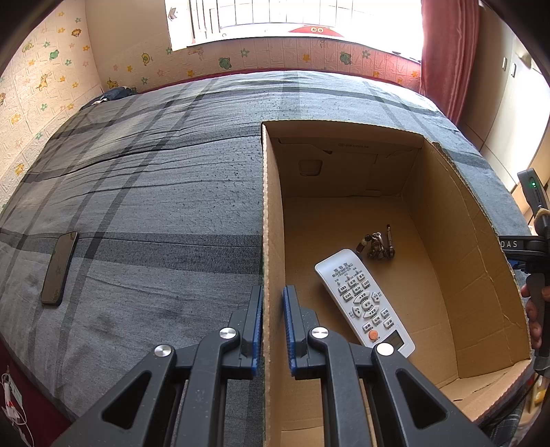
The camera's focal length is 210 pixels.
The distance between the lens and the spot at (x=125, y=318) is 19 cm.
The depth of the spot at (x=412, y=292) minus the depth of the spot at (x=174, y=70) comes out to -70 cm.
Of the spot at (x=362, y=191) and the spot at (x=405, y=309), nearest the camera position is the spot at (x=405, y=309).
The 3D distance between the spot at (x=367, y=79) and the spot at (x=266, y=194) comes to 92 cm.
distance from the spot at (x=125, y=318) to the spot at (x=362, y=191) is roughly 35 cm
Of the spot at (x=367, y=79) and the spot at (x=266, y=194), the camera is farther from the spot at (x=367, y=79).
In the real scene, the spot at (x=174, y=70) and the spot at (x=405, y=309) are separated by 152 cm, point to point.
